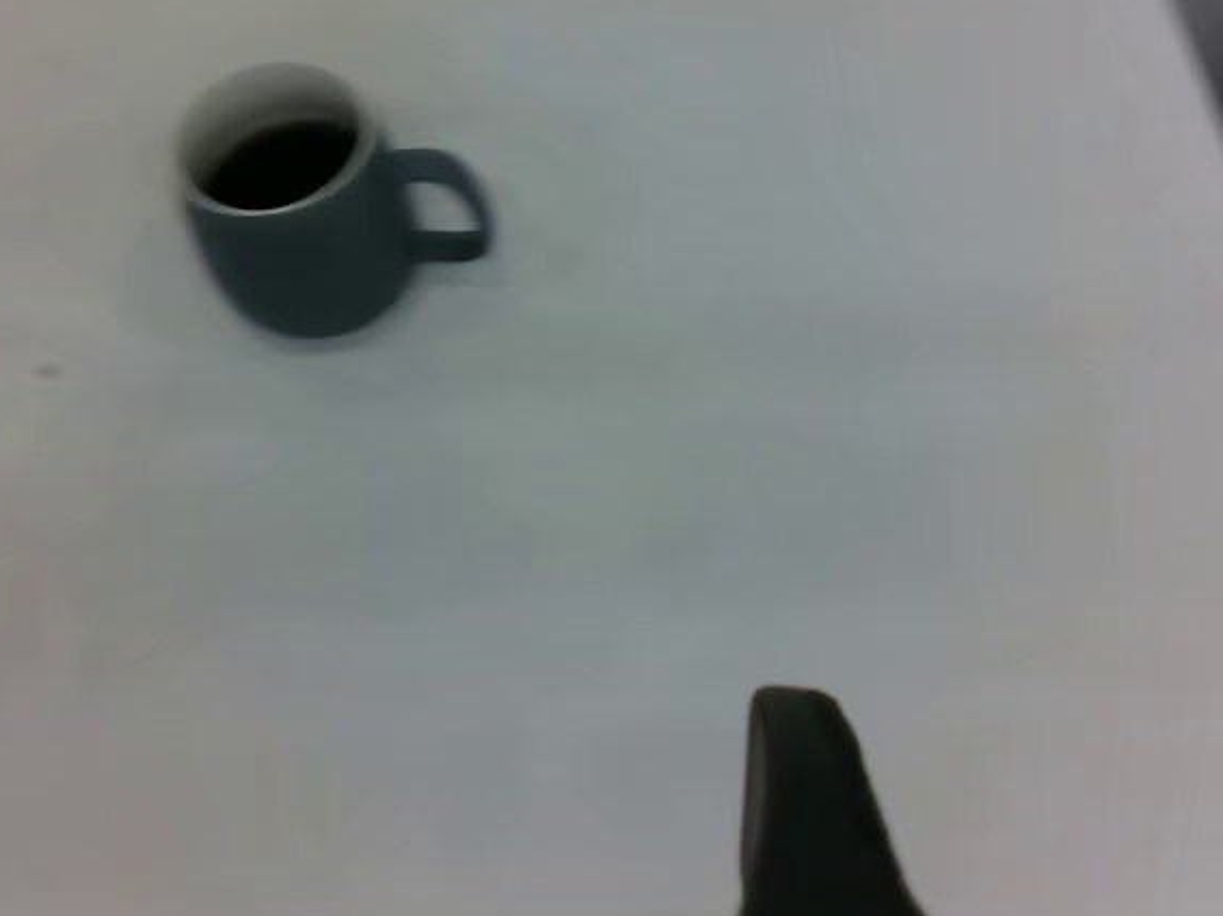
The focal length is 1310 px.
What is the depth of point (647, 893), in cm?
45.3
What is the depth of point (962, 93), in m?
0.625
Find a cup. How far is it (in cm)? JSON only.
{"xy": [299, 234], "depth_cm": 50.9}
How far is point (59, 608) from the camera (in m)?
0.519
